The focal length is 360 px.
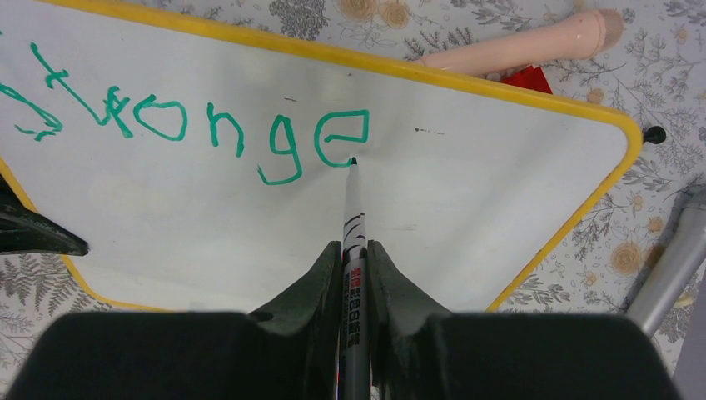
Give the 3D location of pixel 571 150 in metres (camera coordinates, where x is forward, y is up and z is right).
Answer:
(0.181, 0.027, 0.109)

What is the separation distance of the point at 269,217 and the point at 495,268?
16.1cm

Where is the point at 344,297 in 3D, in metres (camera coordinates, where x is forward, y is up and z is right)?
(0.115, -0.030, -0.004)

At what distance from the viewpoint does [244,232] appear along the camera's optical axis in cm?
24.5

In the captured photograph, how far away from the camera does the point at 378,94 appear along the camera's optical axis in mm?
167

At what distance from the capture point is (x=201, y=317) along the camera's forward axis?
3.4cm

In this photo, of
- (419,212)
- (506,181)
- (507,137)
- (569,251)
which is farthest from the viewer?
(569,251)

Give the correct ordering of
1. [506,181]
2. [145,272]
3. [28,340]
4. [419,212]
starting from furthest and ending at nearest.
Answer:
[28,340]
[145,272]
[419,212]
[506,181]

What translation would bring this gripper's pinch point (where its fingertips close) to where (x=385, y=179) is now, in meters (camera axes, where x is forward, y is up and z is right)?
(0.054, 0.032, 0.017)

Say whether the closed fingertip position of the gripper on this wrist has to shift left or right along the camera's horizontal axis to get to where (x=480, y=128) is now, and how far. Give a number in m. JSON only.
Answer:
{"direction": "right", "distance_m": 0.062}

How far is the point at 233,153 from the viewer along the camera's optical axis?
19.8 cm

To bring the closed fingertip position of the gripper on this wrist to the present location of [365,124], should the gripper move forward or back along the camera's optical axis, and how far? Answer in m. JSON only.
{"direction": "forward", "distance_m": 0.030}

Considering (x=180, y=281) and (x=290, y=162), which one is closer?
(x=290, y=162)

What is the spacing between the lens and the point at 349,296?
114 mm

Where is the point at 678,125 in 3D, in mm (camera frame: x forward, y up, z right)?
(428, 95, 388)

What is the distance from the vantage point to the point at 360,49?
0.37m

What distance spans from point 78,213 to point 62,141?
0.07m

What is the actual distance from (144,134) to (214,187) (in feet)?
0.15

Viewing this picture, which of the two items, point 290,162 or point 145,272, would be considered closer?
point 290,162

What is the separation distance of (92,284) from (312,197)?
238 millimetres

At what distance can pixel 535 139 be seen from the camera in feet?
0.59

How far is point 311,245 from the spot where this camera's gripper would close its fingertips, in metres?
0.10

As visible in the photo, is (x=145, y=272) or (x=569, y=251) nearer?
(x=145, y=272)

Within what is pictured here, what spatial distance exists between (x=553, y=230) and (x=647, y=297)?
11.86 inches

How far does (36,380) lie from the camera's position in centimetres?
3.1

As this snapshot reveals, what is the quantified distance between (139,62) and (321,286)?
0.14 m

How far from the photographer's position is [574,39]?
0.36m
